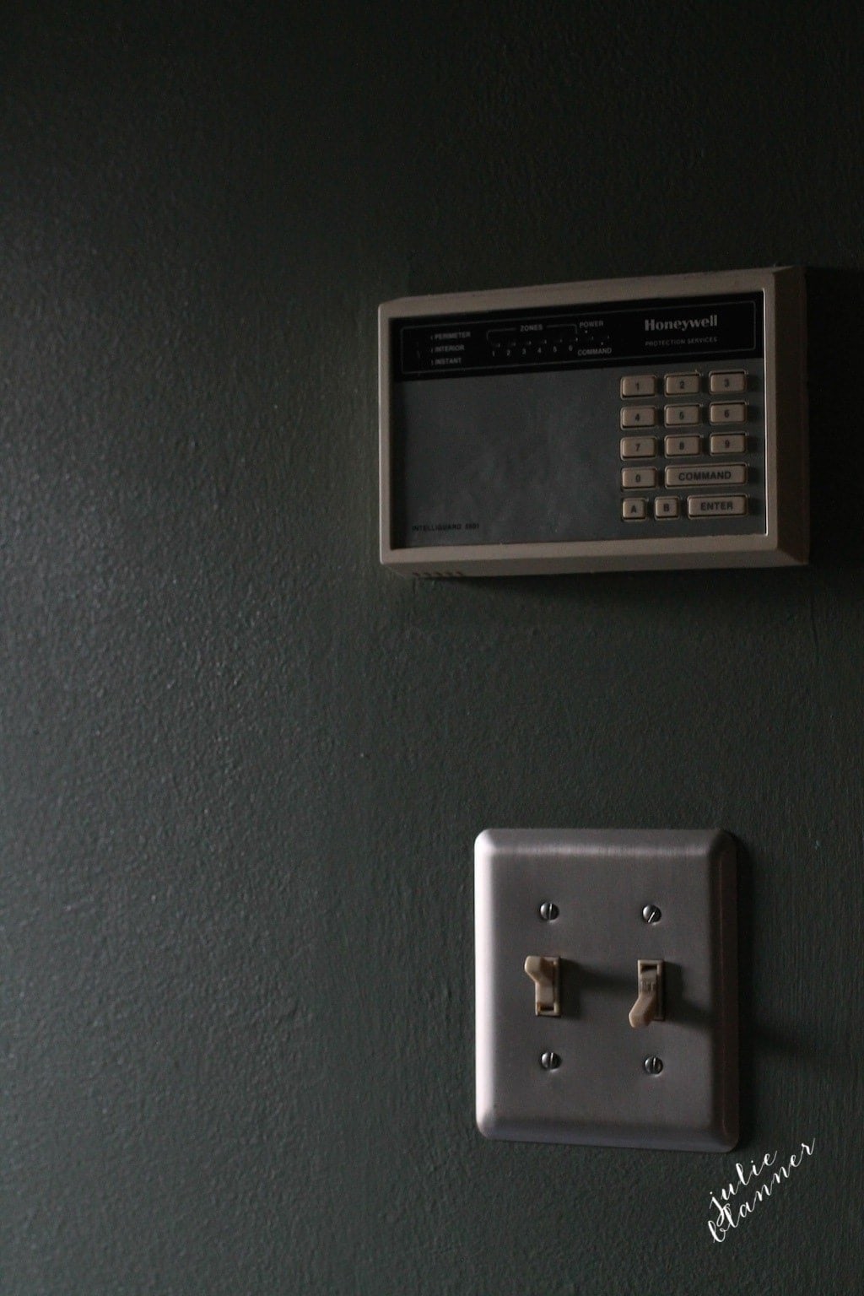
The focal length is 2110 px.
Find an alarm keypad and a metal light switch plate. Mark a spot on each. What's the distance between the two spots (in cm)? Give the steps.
Alarm keypad: at (694, 450), depth ~ 84.1 cm
Metal light switch plate: at (604, 988), depth ~ 86.9 cm
Gap across the image ~ 22.2 cm
Depth gap = 86.9 - 84.1 = 2.8 cm
Distance = sqrt(gap across the image**2 + depth gap**2) = sqrt(22.2**2 + 2.8**2) = 22.4 cm
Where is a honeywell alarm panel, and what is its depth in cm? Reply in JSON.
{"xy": [597, 424], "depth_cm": 86.0}
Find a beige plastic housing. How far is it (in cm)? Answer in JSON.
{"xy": [639, 547], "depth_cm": 84.7}
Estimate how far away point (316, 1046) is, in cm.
91.1
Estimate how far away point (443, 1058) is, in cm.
89.7
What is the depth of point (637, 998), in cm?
86.3
